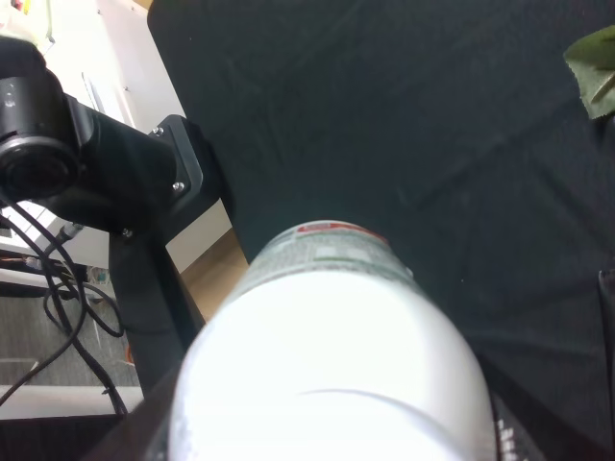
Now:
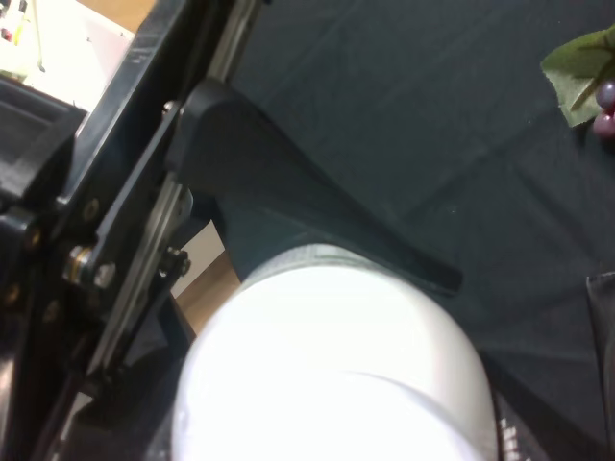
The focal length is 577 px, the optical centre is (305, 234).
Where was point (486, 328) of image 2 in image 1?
[494, 319]
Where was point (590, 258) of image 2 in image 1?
[603, 253]
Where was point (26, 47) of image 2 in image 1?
[36, 17]
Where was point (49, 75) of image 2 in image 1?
[59, 46]
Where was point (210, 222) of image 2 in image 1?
[219, 200]
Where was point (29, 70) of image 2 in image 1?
[38, 39]
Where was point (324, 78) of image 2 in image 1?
[340, 59]
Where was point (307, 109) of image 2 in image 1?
[322, 91]
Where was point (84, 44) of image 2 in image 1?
[94, 17]
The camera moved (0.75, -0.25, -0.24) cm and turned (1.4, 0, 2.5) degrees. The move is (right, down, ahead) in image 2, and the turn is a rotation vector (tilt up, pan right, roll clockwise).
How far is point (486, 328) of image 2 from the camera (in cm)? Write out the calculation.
Match in image 1: (494, 319)
Lens distortion: small
Corrected for the turn = (494, 319) rotated by (-1.4, 0, -2.5) degrees = (499, 325)
Parallax in x = 499 − 486 = 13 px
Pixels from centre = 499 − 305 = 194 px
Depth = (focal length × move right − pixels from centre × move ahead) / parallax = (577 × 0.75 − 194 × (-0.24)) / 13 = (432.75 − (-46.56)) / 13 = 479.31 / 13 = 36.9 cm
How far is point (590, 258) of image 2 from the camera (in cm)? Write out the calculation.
Match in image 1: (603, 253)
Lens distortion: small
Corrected for the turn = (603, 253) rotated by (-1.4, 0, -2.5) degrees = (604, 254)
Parallax in x = 604 − 590 = 14 px
Pixels from centre = 604 − 305 = 299 px
Depth = (focal length × move right − pixels from centre × move ahead) / parallax = (577 × 0.75 − 299 × (-0.24)) / 14 = (432.75 − (-71.76)) / 14 = 504.51 / 14 = 36.0 cm
